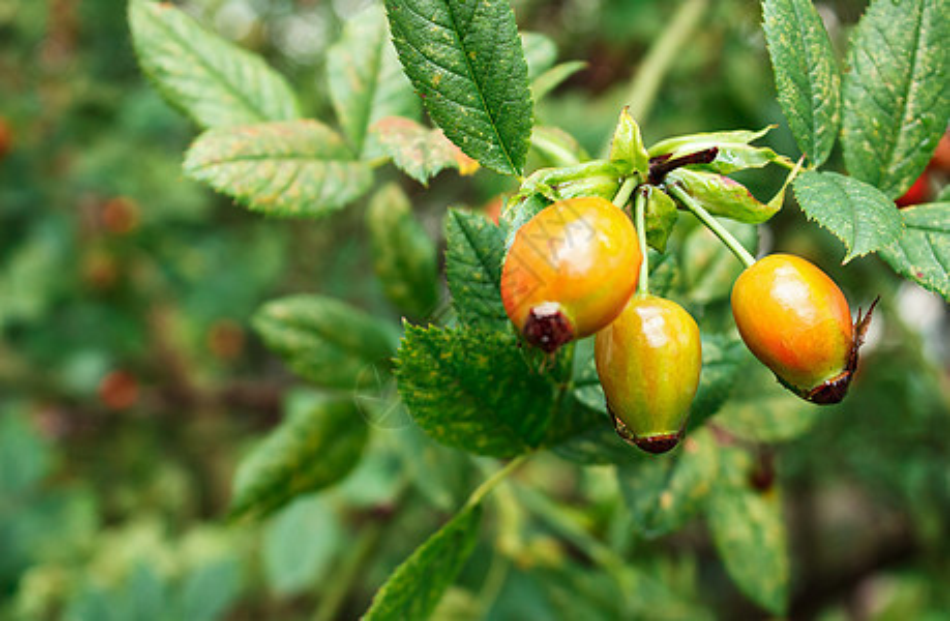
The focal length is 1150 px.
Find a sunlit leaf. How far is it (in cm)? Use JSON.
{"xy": [849, 212], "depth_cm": 13.4}
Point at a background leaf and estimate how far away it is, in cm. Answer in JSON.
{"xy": [280, 166], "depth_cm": 17.3}
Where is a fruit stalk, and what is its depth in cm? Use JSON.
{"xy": [642, 245], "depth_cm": 13.3}
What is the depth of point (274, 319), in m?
0.220
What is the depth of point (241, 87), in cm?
19.1
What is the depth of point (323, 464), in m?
0.214
